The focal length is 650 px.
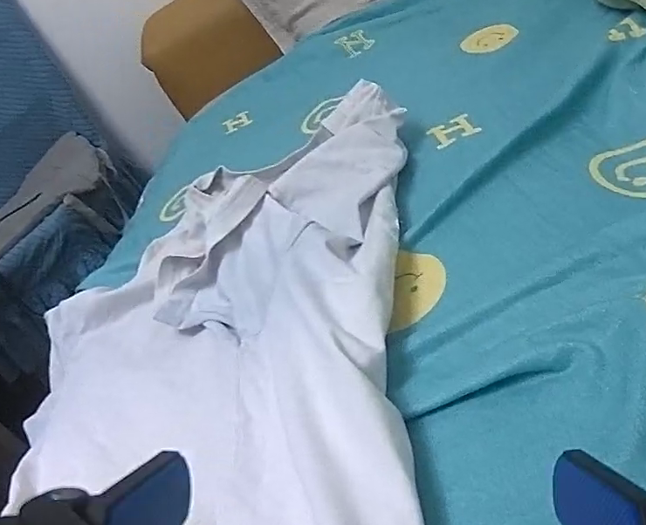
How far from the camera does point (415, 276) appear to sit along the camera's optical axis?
421 millimetres

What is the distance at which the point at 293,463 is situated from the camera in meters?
0.310

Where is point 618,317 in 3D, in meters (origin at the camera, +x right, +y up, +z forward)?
(0.151, -0.027, 0.309)

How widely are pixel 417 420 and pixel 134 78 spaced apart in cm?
121.3

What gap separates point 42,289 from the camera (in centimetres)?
111.1

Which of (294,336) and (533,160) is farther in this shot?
(533,160)

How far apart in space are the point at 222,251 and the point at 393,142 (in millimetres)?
165

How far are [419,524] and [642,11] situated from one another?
530 millimetres

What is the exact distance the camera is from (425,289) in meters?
0.406

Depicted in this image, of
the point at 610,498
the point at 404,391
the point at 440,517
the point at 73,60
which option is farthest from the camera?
the point at 73,60

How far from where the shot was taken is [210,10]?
111.8cm

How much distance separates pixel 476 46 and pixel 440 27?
114 millimetres

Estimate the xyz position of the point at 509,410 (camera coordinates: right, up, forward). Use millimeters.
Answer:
(91, -72, 303)

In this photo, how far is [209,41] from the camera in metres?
1.130

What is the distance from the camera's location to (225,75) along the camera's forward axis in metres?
1.150

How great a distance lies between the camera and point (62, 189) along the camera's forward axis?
112.6cm

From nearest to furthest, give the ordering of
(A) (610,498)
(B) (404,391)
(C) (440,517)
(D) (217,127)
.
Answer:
(A) (610,498), (C) (440,517), (B) (404,391), (D) (217,127)

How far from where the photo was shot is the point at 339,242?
1.445 feet

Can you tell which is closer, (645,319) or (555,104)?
(645,319)

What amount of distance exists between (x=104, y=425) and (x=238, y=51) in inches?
32.51

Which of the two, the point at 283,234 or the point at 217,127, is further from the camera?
the point at 217,127

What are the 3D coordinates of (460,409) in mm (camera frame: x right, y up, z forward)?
(70, -75, 320)

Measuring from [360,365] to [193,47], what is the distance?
0.964m
